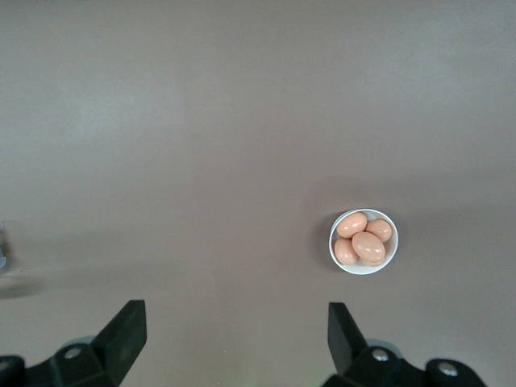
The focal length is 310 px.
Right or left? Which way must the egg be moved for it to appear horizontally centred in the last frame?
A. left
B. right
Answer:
A
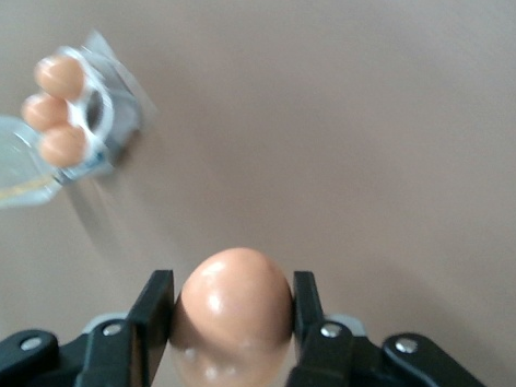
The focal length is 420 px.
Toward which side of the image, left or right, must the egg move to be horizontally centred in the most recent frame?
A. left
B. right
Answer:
B
